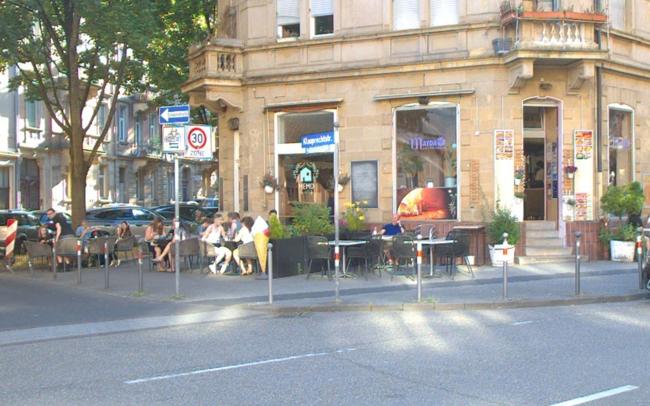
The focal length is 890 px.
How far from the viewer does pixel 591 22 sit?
67.6 ft

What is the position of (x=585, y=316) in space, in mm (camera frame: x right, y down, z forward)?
(3762, 1557, 12713)

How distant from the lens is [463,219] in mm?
21697

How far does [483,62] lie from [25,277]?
1209 centimetres

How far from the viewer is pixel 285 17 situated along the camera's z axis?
24.2m

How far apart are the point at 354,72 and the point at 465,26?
3.12 meters

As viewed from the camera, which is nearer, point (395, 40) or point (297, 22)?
point (395, 40)

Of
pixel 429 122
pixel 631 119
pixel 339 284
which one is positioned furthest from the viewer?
pixel 429 122

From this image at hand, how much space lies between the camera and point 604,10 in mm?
20349

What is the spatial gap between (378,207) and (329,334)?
37.5 feet

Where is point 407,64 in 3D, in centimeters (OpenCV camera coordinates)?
(205, -330, 2213)

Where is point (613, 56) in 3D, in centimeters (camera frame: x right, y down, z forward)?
(725, -349, 2217)

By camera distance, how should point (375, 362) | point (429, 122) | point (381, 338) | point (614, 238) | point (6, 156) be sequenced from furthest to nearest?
point (6, 156) > point (429, 122) > point (614, 238) > point (381, 338) > point (375, 362)

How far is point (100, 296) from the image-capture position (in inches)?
663

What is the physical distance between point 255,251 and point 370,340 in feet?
30.0

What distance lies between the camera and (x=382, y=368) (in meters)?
8.60

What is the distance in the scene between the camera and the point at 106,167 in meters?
55.3

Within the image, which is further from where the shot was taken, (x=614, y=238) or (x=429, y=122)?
(x=429, y=122)

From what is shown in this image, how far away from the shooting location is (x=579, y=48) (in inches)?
808

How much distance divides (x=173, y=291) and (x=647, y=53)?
14440mm

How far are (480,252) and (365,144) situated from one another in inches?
161

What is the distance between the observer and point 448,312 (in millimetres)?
13612

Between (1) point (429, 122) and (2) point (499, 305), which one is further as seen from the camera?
(1) point (429, 122)
